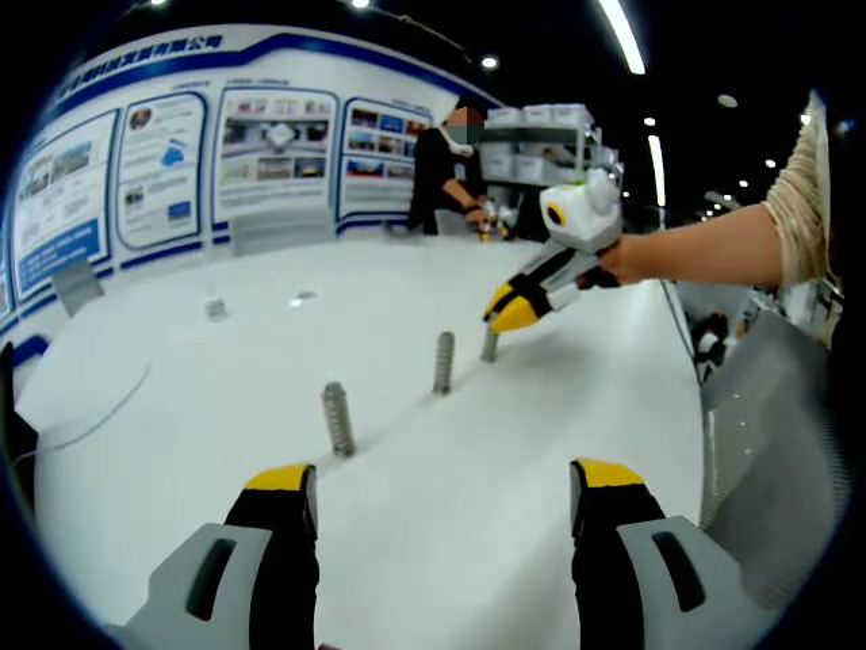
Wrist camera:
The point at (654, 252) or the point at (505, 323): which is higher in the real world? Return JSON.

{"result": "point at (654, 252)"}

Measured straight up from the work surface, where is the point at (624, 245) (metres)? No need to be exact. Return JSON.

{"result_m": 0.15}

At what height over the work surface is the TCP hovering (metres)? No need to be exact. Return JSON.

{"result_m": 0.06}

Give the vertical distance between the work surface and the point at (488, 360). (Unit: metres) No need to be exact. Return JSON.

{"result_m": 0.00}

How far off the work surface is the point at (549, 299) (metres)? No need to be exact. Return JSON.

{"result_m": 0.09}

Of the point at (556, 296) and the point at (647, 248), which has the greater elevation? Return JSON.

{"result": "point at (647, 248)"}

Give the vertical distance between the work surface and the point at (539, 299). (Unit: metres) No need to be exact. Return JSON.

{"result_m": 0.08}

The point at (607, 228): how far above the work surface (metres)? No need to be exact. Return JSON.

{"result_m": 0.17}

